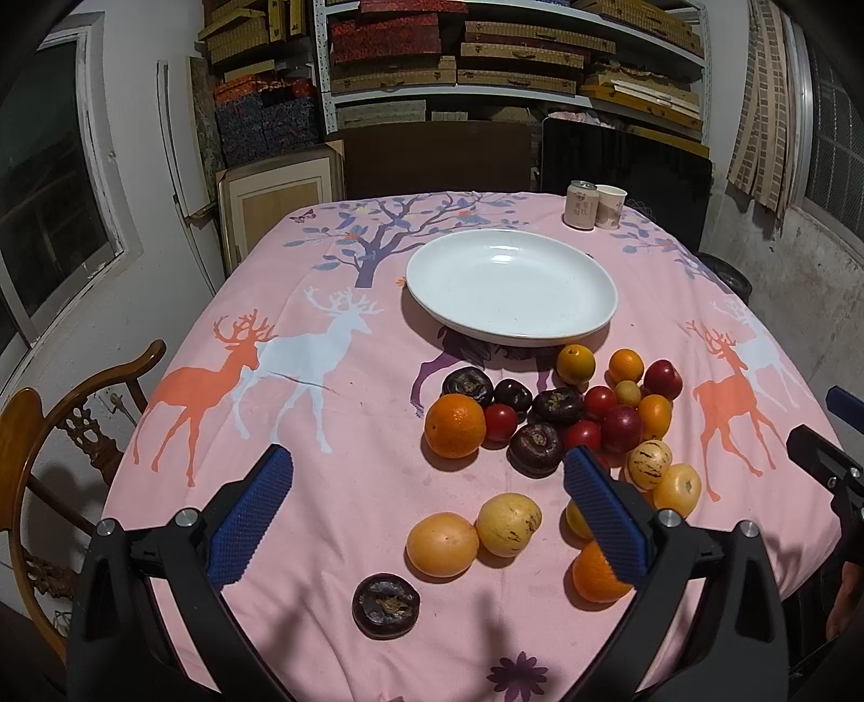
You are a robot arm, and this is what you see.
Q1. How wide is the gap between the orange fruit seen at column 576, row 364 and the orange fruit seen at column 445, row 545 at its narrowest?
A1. Around 162 millimeters.

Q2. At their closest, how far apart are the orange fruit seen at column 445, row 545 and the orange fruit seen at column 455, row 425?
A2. Around 49 millimeters.

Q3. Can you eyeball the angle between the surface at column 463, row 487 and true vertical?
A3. Around 90°.

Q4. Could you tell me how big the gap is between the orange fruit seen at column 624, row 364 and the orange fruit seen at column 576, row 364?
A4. Around 22 millimeters.

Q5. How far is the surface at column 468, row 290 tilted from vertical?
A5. Around 89°.

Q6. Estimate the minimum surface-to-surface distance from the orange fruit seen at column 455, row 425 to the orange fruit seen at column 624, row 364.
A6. Around 147 millimeters.

